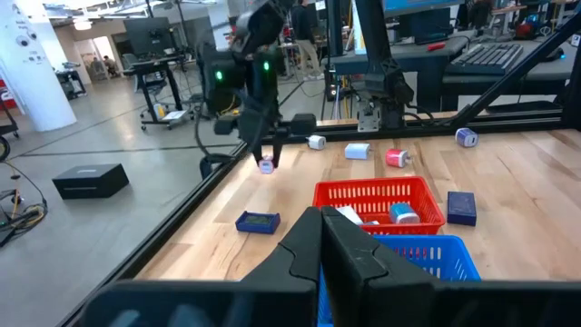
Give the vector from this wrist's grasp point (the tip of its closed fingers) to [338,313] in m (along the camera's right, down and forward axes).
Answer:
(0.002, 0.021, -0.029)

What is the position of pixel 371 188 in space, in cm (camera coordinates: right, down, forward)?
(11.6, 3.3, 43.6)

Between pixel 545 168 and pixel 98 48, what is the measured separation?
244.28 inches

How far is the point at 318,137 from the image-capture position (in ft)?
2.32

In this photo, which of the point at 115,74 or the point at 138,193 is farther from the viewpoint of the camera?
the point at 115,74

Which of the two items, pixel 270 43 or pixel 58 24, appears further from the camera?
pixel 58 24

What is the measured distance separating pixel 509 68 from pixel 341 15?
1.937 ft

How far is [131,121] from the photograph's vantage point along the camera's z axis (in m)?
4.67

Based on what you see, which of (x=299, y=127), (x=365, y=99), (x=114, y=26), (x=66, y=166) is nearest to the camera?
(x=299, y=127)

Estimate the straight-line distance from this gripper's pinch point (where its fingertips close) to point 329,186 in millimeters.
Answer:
336

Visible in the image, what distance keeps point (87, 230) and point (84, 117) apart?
3724 mm

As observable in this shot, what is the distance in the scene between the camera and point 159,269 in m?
0.41

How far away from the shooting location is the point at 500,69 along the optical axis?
0.81 metres

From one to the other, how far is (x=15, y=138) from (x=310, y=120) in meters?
5.97

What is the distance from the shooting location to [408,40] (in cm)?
118.3

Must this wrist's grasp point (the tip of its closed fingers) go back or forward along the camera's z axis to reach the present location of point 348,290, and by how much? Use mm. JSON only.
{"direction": "back", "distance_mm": 39}

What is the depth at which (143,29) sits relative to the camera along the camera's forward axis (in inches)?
131.97

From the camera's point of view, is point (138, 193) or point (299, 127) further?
point (138, 193)

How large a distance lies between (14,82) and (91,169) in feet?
9.10

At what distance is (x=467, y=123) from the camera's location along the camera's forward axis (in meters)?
0.67

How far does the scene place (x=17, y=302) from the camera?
1562 mm

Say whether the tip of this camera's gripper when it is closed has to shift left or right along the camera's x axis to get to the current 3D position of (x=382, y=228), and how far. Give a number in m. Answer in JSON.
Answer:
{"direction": "right", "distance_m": 0.091}

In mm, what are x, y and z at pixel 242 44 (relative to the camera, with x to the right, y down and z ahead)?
(-80, -192, 463)

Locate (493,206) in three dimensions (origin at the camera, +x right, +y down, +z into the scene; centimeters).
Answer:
(29.1, 5.9, 42.4)

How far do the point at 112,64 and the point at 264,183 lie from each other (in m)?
5.78

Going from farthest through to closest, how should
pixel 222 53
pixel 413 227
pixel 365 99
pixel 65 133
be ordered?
pixel 65 133 → pixel 365 99 → pixel 222 53 → pixel 413 227

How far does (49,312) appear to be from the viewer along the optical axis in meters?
1.47
